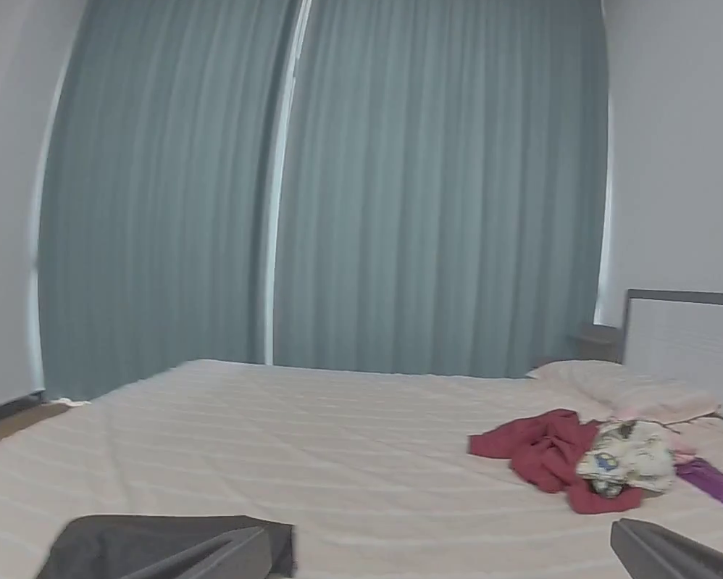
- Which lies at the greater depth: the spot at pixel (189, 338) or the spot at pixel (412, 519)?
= spot at pixel (189, 338)
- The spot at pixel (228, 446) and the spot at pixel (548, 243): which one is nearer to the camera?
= spot at pixel (228, 446)
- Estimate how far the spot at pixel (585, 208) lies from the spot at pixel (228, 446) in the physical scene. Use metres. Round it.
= 2.1
